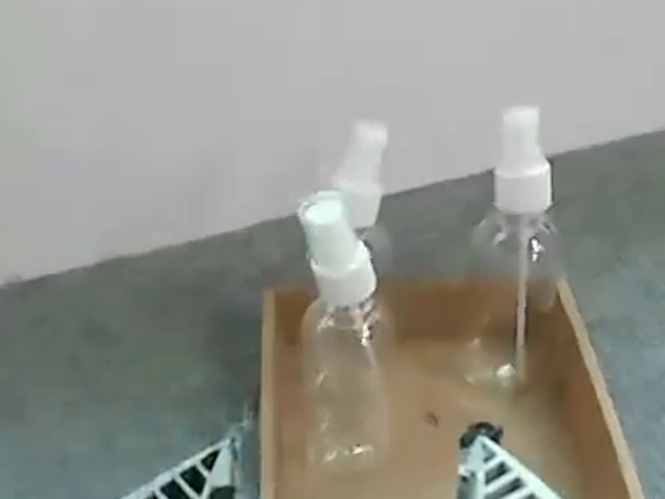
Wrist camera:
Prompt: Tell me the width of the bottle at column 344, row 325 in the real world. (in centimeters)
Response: 4 centimeters, roughly.

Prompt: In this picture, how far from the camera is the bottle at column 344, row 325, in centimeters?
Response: Approximately 32 centimeters.

